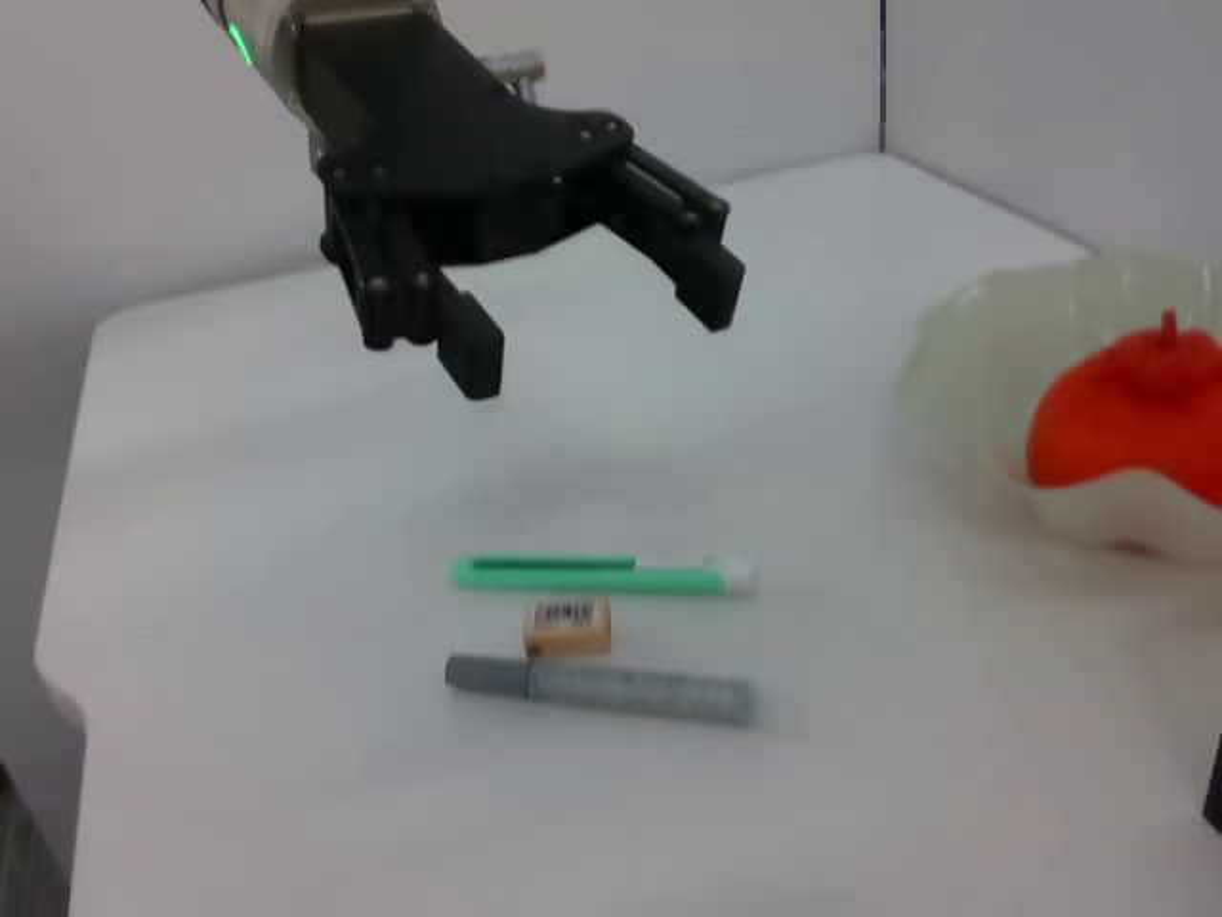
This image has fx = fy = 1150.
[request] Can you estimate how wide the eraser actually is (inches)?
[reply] About 0.8 inches
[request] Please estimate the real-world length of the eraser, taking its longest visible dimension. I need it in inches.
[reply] About 1.3 inches
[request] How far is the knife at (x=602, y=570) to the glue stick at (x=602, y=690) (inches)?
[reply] About 3.1 inches
